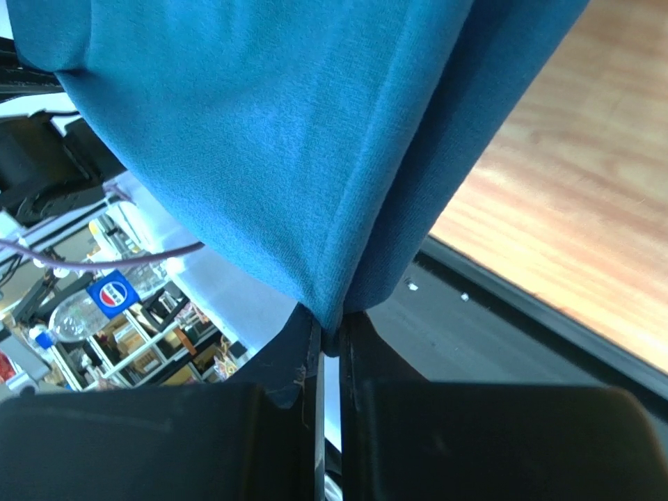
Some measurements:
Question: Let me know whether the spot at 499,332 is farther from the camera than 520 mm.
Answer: no

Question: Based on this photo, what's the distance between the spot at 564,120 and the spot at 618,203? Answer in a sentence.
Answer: The distance of the spot at 564,120 from the spot at 618,203 is about 32 mm.

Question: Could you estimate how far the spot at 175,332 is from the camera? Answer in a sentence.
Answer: Along the camera's viewing axis, the spot at 175,332 is 4040 mm out.

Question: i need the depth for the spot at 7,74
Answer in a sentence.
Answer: The image puts the spot at 7,74 at a depth of 196 mm.

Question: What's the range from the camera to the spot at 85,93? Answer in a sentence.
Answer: The image puts the spot at 85,93 at a depth of 197 mm.

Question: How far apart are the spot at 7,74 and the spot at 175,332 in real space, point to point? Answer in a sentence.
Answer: The vector from the spot at 7,74 to the spot at 175,332 has a length of 4133 mm.

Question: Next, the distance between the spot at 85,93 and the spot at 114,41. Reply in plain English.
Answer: Straight-line distance, the spot at 85,93 to the spot at 114,41: 26 mm.

